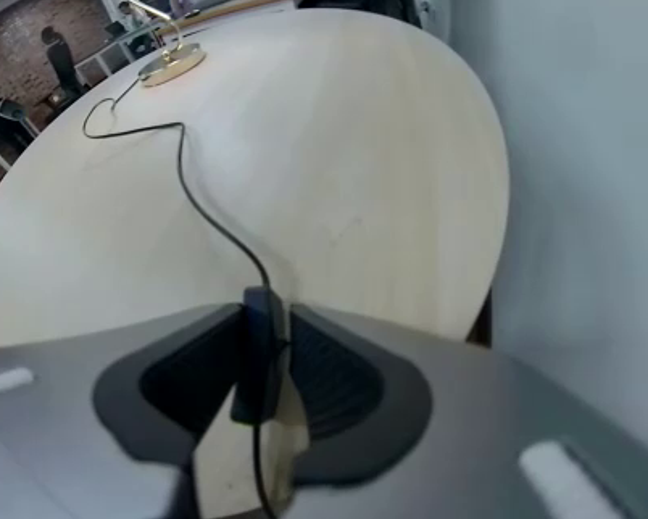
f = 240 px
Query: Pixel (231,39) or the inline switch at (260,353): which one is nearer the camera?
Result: inline switch at (260,353)
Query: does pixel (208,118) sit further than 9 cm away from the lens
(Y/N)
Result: Y.
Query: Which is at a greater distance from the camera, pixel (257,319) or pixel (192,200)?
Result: pixel (192,200)
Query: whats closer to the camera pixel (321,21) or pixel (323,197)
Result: pixel (323,197)
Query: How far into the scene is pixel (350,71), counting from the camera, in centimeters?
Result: 22.9
